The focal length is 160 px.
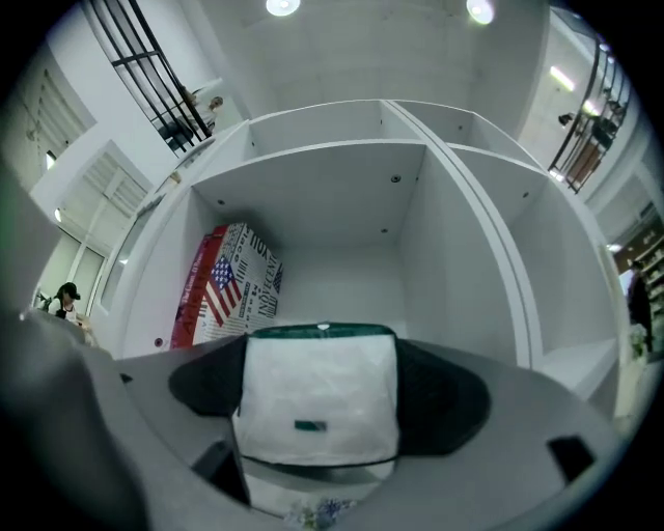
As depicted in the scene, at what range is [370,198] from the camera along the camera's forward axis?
25.1 cm

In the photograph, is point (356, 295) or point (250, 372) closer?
point (250, 372)

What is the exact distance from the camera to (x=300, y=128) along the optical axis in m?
0.383

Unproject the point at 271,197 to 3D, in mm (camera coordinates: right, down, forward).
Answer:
(-95, -119, 260)

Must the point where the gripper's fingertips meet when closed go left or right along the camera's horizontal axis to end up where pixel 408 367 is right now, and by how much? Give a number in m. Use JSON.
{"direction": "right", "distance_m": 0.049}

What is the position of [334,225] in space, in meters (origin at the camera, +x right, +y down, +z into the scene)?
(0.020, -0.081, 0.320)

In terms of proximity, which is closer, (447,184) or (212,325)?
(447,184)

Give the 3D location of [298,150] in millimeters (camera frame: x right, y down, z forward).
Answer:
(-36, -156, 187)

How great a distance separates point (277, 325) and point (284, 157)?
31.8 centimetres

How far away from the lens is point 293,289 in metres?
0.358

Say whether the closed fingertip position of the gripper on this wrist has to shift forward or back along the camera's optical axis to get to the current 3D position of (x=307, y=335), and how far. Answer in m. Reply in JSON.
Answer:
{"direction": "back", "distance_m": 0.033}

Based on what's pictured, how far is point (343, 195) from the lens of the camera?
250 millimetres

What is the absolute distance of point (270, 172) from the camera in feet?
0.705

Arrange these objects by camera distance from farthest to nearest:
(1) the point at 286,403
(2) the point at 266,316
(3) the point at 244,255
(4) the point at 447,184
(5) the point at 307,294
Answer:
(5) the point at 307,294 → (2) the point at 266,316 → (3) the point at 244,255 → (4) the point at 447,184 → (1) the point at 286,403

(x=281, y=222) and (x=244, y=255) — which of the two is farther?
(x=281, y=222)

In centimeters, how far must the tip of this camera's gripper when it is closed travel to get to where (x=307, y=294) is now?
24.4

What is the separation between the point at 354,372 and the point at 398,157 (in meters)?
0.246

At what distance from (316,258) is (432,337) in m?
0.286

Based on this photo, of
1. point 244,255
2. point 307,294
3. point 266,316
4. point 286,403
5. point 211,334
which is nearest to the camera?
point 286,403

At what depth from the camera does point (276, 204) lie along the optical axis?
275mm

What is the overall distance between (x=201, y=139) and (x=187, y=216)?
2.676 meters

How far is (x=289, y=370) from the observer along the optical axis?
0.069 m

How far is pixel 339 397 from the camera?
0.201 ft

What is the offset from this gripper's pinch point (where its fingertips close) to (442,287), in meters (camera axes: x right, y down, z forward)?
(0.149, -0.025, 0.056)

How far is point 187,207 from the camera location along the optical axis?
221 millimetres

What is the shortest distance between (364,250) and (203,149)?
570mm

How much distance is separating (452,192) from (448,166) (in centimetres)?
3.5
